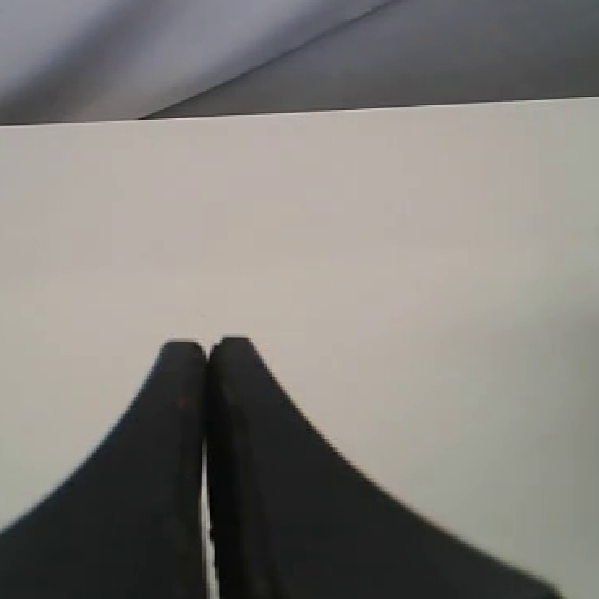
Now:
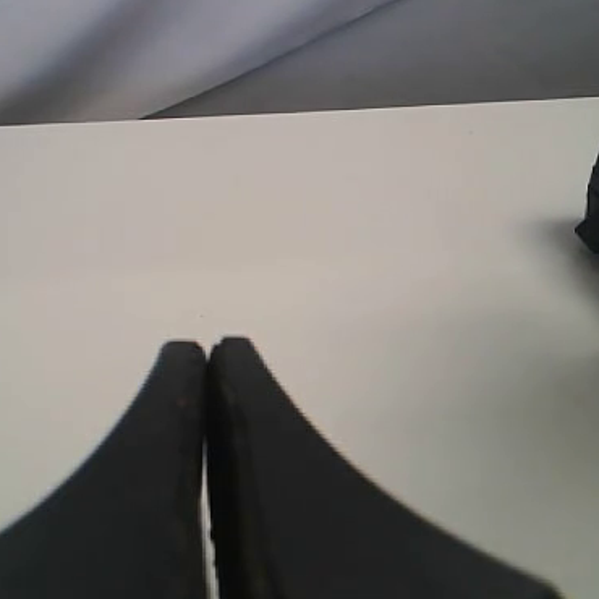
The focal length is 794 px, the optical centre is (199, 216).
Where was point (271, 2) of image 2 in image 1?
[271, 1]
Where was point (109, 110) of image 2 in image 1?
[108, 110]
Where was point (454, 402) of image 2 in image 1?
[456, 401]
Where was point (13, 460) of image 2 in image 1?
[14, 460]
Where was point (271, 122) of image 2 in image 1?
[271, 121]
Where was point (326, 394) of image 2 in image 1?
[328, 393]
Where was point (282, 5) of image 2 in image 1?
[282, 5]
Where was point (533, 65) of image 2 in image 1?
[533, 65]
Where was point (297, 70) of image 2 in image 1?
[296, 70]
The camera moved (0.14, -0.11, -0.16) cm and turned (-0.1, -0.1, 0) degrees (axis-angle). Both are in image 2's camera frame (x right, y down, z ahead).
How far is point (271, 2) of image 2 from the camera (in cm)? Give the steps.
Same point in image 1: (271, 1)
Lens distortion: small
With the camera's turn undone = (271, 1) rotated by (0.1, 0.1, 0) degrees = (272, -1)
Disparity in y = -1 - 2 = -3 px, too small to triangulate
Estimated depth ≈ 89.2 cm
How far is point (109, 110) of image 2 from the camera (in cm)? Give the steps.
Same point in image 1: (108, 110)
Lens distortion: small
With the camera's turn undone = (108, 110) rotated by (0.1, 0.1, 0) degrees = (109, 109)
Disparity in y = 109 - 110 = -1 px, too small to triangulate
Estimated depth ≈ 96.5 cm
